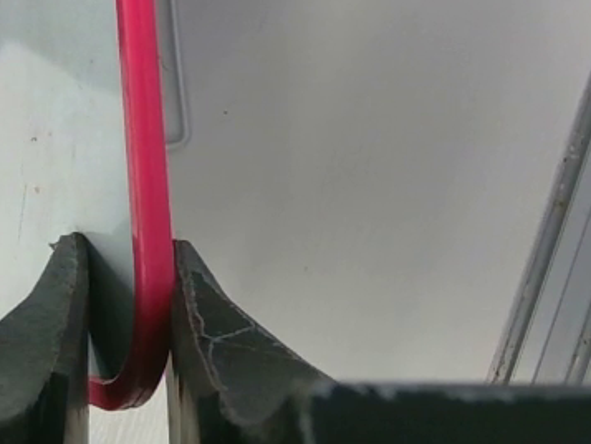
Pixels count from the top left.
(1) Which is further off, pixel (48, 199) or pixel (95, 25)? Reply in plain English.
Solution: Of the pair pixel (48, 199) and pixel (95, 25), the one farther out is pixel (48, 199).
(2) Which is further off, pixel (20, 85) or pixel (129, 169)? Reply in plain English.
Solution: Of the pair pixel (20, 85) and pixel (129, 169), the one farther out is pixel (20, 85).
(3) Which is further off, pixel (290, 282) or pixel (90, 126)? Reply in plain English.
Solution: Of the pair pixel (290, 282) and pixel (90, 126), the one farther out is pixel (290, 282).
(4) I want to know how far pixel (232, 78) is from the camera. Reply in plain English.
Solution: Pixel (232, 78) has a depth from the camera of 384 mm.
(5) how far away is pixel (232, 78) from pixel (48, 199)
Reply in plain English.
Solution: The vector from pixel (48, 199) to pixel (232, 78) has a length of 232 mm.
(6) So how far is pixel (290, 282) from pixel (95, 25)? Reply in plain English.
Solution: The segment joining pixel (290, 282) and pixel (95, 25) has a length of 257 mm.
